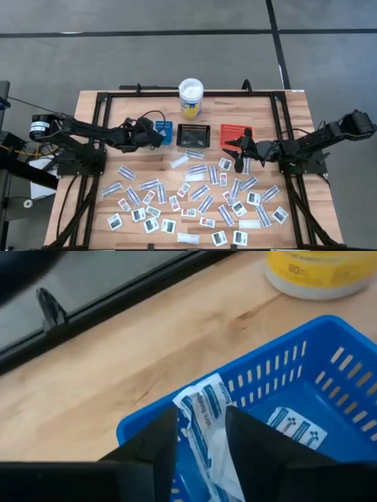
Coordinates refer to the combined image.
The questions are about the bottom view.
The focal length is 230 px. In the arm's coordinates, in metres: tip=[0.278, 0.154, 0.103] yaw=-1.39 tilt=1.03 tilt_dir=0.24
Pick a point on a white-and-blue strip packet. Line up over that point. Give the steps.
White-and-blue strip packet: at (203, 408)
Spot straight below the gripper: (205, 449)
Gap right in the picture ≈ 0.000 m
Gap up in the picture ≈ 0.019 m
Picture right, in the arm's axes = (cos(yaw), sin(yaw)) = (cos(-1.39), sin(-1.39)) = (0.180, -0.984)
Picture up, in the arm's axes = (-sin(yaw), cos(yaw)) = (0.984, 0.180)
Move = gap right · picture right + gap up · picture up = 0.000 · (0.180, -0.984) + 0.019 · (0.984, 0.180) = (0.019, 0.003) m
Goal = tip + move = (0.278, 0.154) + (0.019, 0.003) = (0.297, 0.157) m
Length of the move = √(0.019² + 0.003²) = 0.019 m
Lined up before moving (within 0.02 m)? 0.019 < 0.02, so yes
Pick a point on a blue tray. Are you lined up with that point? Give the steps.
Blue tray: at (320, 376)
Spot straight below the gripper: (205, 449)
Gap right in the picture ≈ 0.089 m
Gap up in the picture ≈ 0.053 m
Picture right, in the arm's axes = (cos(yaw), sin(yaw)) = (cos(-1.39), sin(-1.39)) = (0.180, -0.984)
Picture up, in the arm's axes = (-sin(yaw), cos(yaw)) = (0.984, 0.180)
Move = gap right · picture right + gap up · picture up = 0.089 · (0.180, -0.984) + 0.053 · (0.984, 0.180) = (0.068, -0.078) m
Goal = tip + move = (0.278, 0.154) + (0.068, -0.078) = (0.346, 0.076) m
Length of the move = √(0.068² + (-0.078)²) = 0.103 m
Lined up (within 0.02 m)? 0.103 ≥ 0.02, so no
